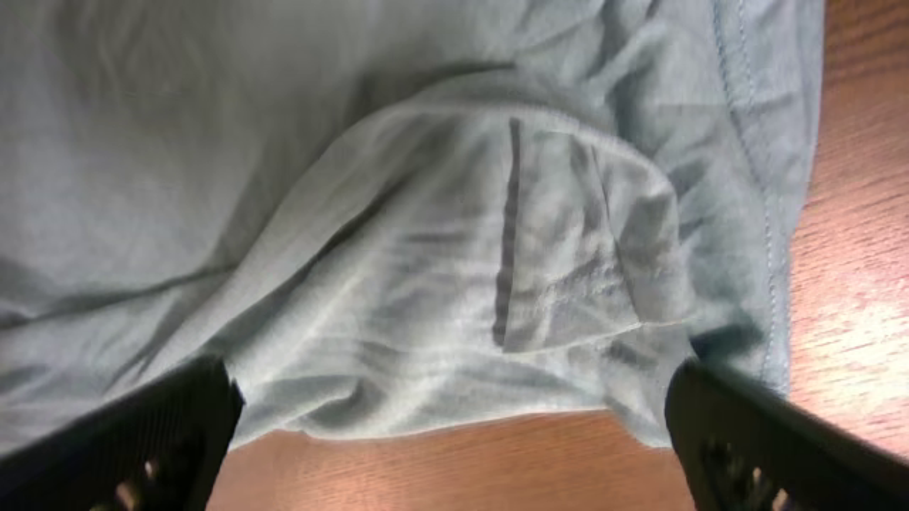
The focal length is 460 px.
gripper tip distance to the cloth located at 436,203	9.3 cm
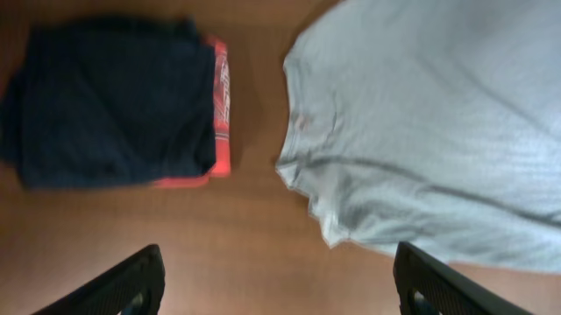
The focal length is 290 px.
gripper tip distance to the dark garment located at 108,115	34.7 cm
